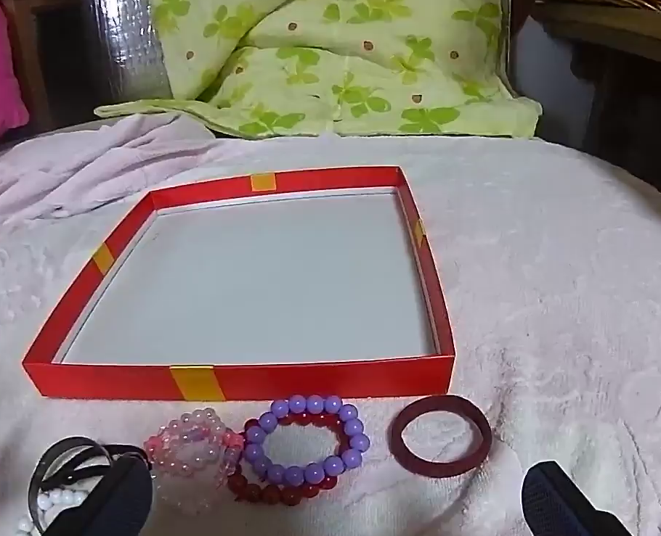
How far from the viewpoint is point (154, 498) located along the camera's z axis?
0.616 ft

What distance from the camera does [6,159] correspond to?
0.642 m

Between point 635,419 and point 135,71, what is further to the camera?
point 135,71

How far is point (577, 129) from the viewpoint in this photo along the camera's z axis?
970 millimetres

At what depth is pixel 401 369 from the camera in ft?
0.726

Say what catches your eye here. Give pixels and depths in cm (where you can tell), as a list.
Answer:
- dark red bangle (441, 438)
- purple bead bracelet (309, 440)
- pale pink towel (581, 328): 27.6 cm
- shallow red box lid (247, 382): 22.7 cm
- red bead bracelet (269, 491)
- pink bead bracelet (192, 447)

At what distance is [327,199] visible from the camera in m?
0.439

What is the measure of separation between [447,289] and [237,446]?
189mm

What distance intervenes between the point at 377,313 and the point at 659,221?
0.377m

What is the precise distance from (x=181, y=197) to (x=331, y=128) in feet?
1.014

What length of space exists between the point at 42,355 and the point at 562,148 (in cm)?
70.5

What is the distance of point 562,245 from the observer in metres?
0.366

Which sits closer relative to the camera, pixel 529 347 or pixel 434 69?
pixel 529 347

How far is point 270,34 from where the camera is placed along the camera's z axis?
0.813 meters

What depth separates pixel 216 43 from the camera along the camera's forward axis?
2.704 ft

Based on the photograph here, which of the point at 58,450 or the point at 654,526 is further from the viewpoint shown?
the point at 58,450

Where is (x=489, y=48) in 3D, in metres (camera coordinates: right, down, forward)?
(0.318, -0.461, 0.801)

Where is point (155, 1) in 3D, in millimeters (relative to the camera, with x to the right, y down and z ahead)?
(-390, -622, 828)
